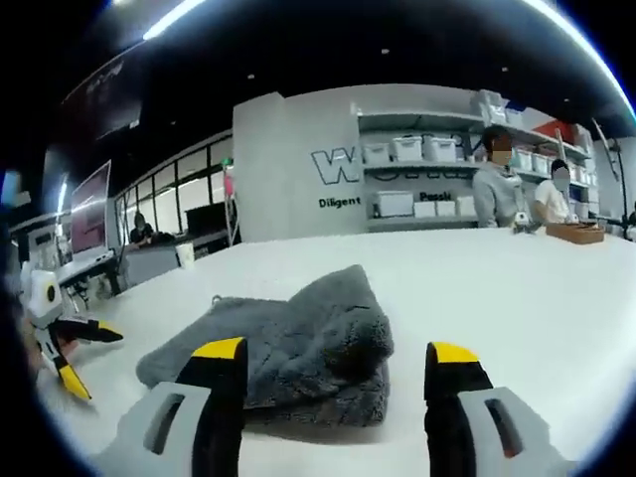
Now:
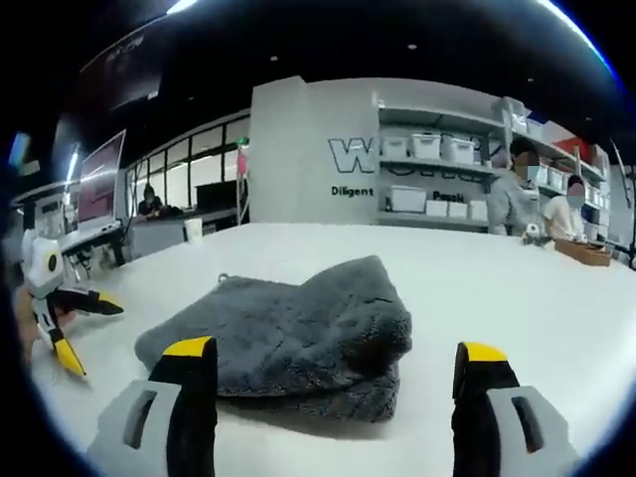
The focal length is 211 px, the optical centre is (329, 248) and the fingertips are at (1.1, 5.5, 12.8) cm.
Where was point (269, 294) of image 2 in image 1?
[261, 312]
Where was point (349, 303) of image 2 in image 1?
[332, 313]
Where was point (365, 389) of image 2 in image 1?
[351, 394]
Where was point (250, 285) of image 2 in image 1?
[242, 305]
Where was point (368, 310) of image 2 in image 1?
[347, 318]
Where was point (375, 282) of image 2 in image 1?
[354, 291]
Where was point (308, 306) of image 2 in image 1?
[295, 320]
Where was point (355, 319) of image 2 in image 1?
[336, 328]
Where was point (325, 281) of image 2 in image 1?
[310, 294]
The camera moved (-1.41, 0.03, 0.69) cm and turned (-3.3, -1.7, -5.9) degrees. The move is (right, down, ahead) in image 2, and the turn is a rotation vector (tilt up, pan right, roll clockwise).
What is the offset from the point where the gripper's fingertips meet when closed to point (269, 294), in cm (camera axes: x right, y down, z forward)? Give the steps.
Same point in image 1: (261, 312)
Lens distortion: small
Corrected for the turn = (261, 312) rotated by (3.3, 1.7, 5.9) degrees = (263, 292)
Disparity in x = 263 - 269 = -6 px, too small to triangulate
Depth ≈ 25.8 cm
Right of the camera ≈ -7.7 cm
Down from the camera ≈ 5.9 cm
Offset = (right, down, depth) - fingertips = (-7.7, 5.9, 25.8) - (1.1, 5.5, 12.8) = (-8.8, 0.4, 13.0) cm
Would closing now pinch that exact spot? no
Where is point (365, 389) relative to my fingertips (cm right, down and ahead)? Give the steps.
Same point in image 1: (351, 394)
Lens distortion: too large to triangulate
Depth ≈ 11.0 cm
Right of the camera ≈ 2.2 cm
Down from the camera ≈ 8.9 cm
Offset = (right, down, depth) - fingertips = (2.2, 8.9, 11.0) - (1.1, 5.5, 12.8) = (1.1, 3.4, -1.8) cm
Would closing now pinch that exact spot? no
